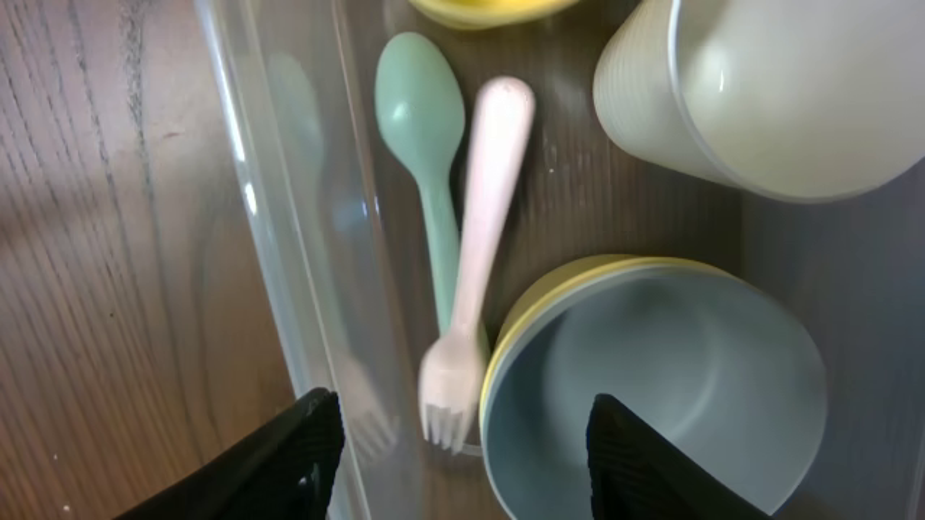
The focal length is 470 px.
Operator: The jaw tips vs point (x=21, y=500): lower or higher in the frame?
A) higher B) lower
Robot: A) higher
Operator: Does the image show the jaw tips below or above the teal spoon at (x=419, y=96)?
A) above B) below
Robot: B) below
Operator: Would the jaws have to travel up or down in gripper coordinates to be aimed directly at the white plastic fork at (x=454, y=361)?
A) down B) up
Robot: A) down
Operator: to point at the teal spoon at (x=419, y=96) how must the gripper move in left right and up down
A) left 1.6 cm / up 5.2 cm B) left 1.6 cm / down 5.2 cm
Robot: A) left 1.6 cm / up 5.2 cm
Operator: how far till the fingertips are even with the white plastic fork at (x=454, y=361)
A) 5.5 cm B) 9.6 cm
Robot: B) 9.6 cm
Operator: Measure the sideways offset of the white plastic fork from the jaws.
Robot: left 0.2 cm
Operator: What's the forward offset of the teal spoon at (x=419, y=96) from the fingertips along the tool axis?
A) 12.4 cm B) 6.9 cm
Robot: A) 12.4 cm
